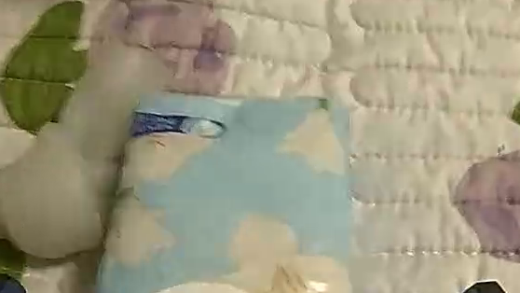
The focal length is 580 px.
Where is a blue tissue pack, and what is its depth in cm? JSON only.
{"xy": [225, 289], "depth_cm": 10.7}
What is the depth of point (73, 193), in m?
0.127
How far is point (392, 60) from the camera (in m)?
0.165
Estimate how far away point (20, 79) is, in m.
0.162
